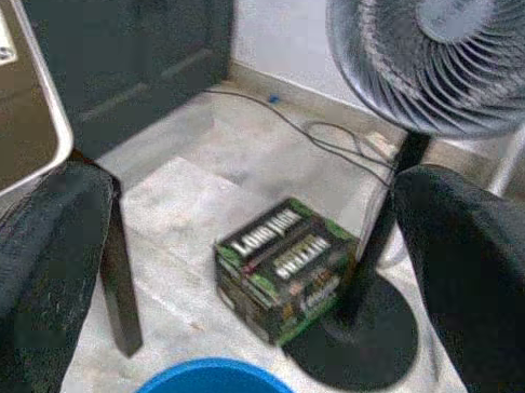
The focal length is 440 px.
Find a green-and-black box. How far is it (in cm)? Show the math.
Location: (284, 268)
Opposite edges: (232, 308), (337, 225)
Size in the image = √((337 - 232)² + (308 - 225)²) = 134 px
True size ≈ 26.8 cm
Depth = focal length · true size / size in the image = 440 · 26.8 / 134 = 88.0 cm
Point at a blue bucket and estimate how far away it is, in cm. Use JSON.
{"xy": [203, 387], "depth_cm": 59.9}
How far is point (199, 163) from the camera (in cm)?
124.7
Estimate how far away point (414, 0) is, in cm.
44.0
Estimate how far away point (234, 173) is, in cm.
121.9
